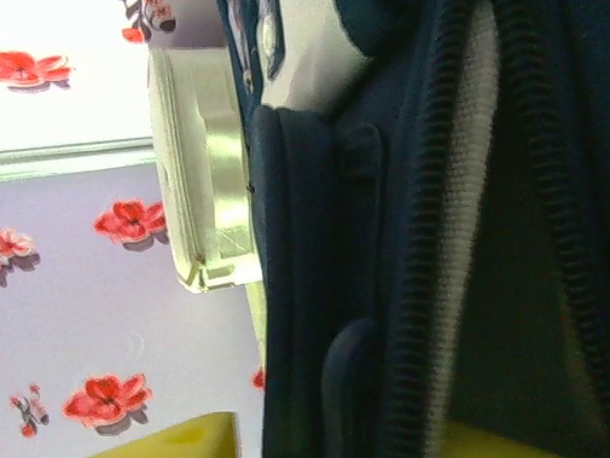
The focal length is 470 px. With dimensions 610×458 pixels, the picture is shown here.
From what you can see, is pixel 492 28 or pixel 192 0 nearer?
pixel 492 28

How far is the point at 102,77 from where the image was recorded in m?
0.601

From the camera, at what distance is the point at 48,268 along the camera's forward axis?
27.66 inches

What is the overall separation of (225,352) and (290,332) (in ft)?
2.244

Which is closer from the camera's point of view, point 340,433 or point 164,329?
point 340,433

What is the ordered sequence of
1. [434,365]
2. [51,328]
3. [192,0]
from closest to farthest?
[434,365], [192,0], [51,328]

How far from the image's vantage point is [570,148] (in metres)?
0.071

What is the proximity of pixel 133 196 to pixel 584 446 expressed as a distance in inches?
30.29

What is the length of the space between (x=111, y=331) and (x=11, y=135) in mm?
318

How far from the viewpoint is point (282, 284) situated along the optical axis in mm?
91

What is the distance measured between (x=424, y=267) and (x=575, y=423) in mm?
38

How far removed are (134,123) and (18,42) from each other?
222 mm

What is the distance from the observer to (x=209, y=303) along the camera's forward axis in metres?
0.753

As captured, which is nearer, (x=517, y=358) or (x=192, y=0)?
(x=517, y=358)

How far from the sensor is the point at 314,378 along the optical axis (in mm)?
88

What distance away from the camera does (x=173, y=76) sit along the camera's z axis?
45.7cm

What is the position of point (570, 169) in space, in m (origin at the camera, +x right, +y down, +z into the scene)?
(0.040, -0.009, 0.071)

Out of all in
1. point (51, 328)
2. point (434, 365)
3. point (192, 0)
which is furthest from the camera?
point (51, 328)

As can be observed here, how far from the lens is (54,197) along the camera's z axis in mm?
732

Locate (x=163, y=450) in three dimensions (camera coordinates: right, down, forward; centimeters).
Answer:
(-2.2, 3.5, 7.3)

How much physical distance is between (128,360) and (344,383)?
70.2 cm

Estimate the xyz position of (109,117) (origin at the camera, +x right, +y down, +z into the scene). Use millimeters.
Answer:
(-288, -163, 692)

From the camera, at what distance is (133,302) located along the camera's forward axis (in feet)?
2.371
